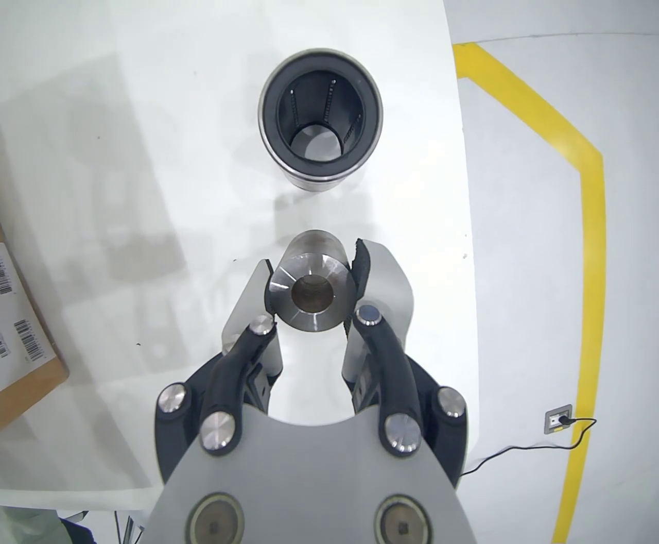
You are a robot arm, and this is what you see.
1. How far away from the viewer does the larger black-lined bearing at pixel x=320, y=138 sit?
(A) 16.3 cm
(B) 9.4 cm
(A)
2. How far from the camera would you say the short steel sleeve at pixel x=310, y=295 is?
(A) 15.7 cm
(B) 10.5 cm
(B)
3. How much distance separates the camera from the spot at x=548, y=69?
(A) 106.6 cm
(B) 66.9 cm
(B)
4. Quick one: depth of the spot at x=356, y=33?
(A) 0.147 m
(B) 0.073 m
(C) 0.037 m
(A)
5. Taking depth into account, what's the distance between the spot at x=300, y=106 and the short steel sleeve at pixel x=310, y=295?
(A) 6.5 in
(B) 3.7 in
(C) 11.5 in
(B)
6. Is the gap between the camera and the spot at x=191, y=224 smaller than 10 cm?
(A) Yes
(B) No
(B)
